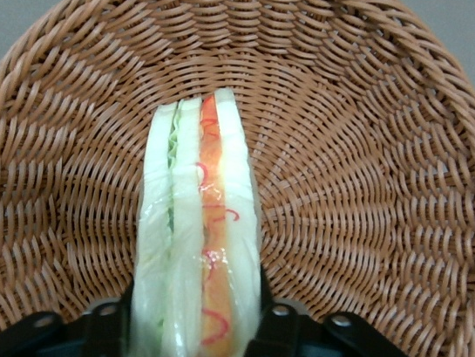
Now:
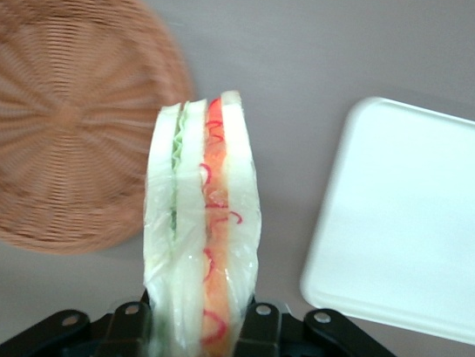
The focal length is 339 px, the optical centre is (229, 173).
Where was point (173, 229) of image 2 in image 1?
moved
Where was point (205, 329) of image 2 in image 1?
moved
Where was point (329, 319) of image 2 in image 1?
on the gripper
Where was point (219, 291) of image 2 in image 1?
moved
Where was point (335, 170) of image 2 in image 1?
out of view
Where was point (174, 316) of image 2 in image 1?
moved
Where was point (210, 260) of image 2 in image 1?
moved
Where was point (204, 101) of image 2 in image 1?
moved
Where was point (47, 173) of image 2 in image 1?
hidden
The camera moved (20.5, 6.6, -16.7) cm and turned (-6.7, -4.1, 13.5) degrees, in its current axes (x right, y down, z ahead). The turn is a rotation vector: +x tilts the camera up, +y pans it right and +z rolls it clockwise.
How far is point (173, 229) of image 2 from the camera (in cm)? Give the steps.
Same point in image 1: it moved, so can't triangulate
Depth by eye ≈ 14.3 cm
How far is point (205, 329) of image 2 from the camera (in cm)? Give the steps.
Same point in image 1: it moved, so can't triangulate
Depth by eye ≈ 12.3 cm
